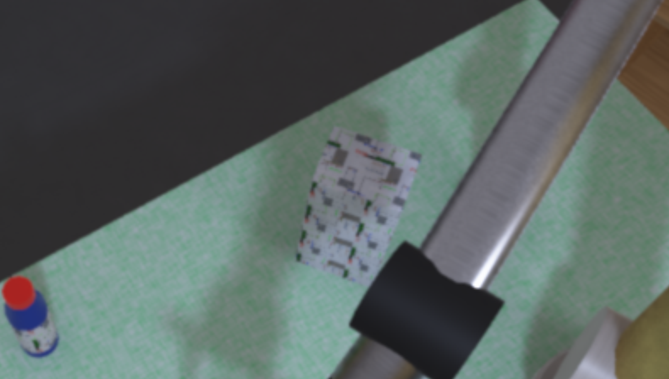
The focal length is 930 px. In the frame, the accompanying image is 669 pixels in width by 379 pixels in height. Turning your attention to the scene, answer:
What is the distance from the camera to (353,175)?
2.985 ft

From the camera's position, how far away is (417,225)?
109.5 centimetres

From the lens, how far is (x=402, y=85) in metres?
1.19

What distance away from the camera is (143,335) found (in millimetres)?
985

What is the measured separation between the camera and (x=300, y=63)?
2.31 m

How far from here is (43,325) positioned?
89.9 cm

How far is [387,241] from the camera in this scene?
95.0cm

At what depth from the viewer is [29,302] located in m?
0.85

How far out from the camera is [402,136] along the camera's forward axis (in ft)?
3.79
